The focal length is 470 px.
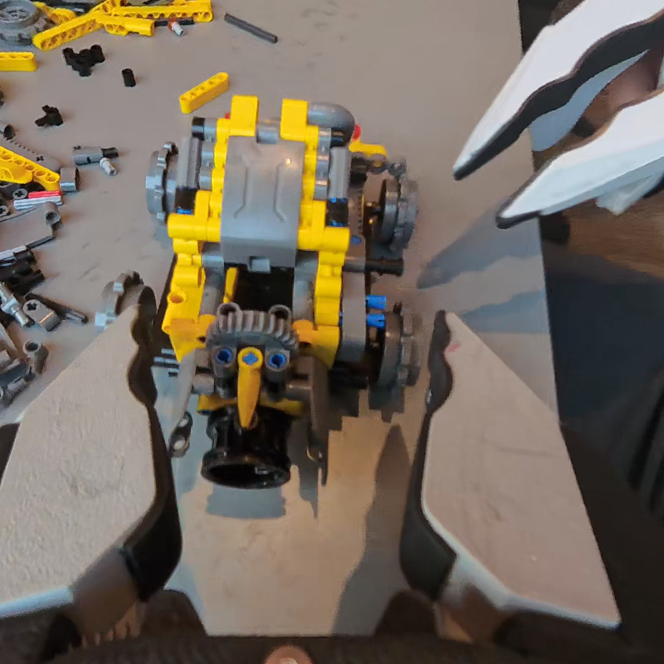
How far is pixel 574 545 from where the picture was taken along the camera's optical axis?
0.069 meters

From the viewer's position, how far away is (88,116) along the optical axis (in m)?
0.280

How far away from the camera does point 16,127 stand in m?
0.268

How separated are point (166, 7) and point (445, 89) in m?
0.208

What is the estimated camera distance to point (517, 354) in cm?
22.8

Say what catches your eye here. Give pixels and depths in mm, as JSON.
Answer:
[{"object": "black tube", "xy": [246, 457], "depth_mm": 139}, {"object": "grey gear", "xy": [249, 324], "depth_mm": 133}]

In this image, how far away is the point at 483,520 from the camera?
0.235ft

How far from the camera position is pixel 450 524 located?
2.78 inches

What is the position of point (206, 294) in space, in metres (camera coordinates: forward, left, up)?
(0.157, 0.044, 0.012)

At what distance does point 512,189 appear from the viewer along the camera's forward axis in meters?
0.289

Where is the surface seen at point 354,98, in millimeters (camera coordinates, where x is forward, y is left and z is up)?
(319, -13, 154)

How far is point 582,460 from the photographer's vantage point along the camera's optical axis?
0.084 meters
